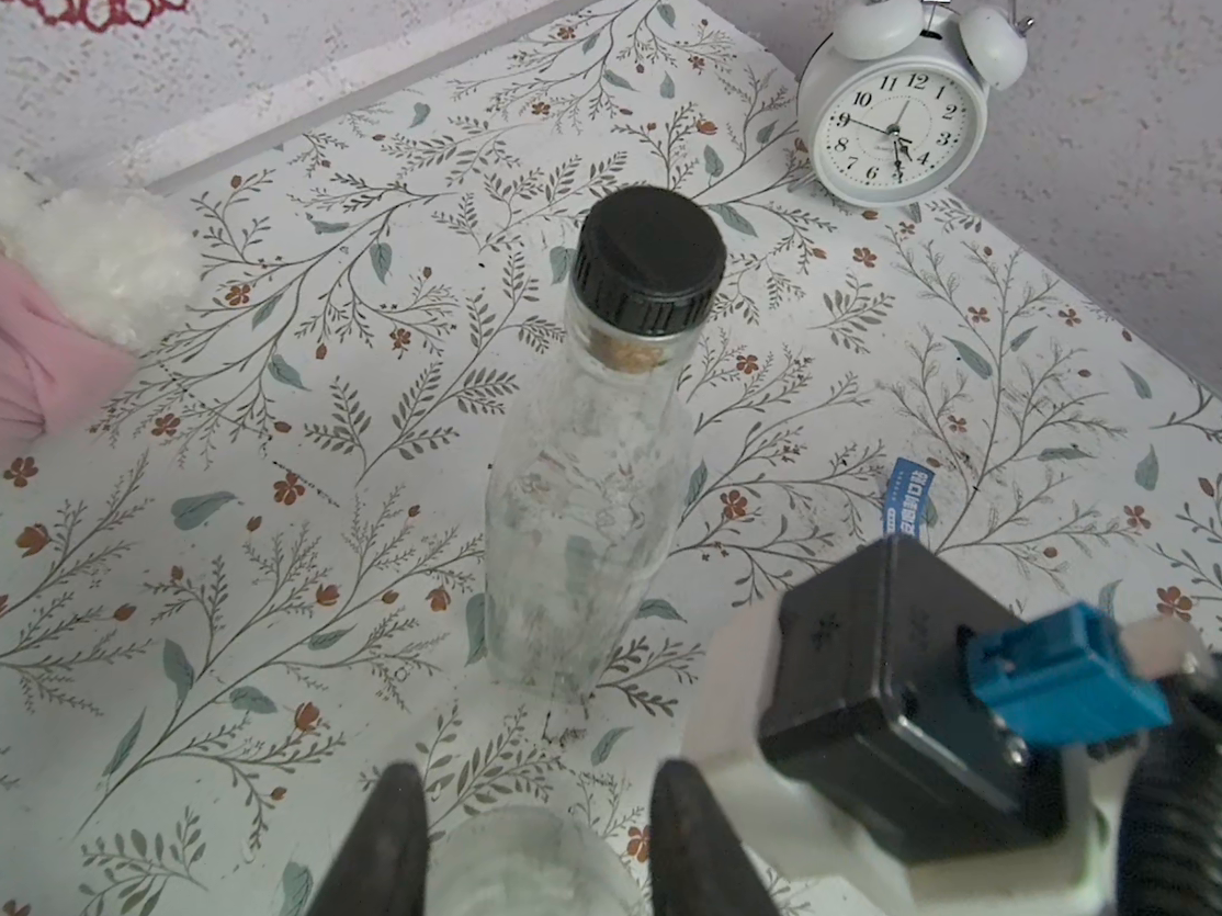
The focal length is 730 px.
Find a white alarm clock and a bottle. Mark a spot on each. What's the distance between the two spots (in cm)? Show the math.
White alarm clock: at (912, 63), depth ≈ 43.0 cm
Bottle: at (590, 468), depth ≈ 19.0 cm
Difference across the image ≈ 28.1 cm
Depth difference = 43.0 − 19.0 = 24.0 cm
Total distance = √(difference across the image² + depth difference²) = √(28.1² + 24.0²) = 37.0 cm
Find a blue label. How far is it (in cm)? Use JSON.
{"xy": [912, 478], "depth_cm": 41.3}
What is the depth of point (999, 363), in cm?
45.9
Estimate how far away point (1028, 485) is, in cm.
41.7
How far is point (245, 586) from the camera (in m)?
0.364
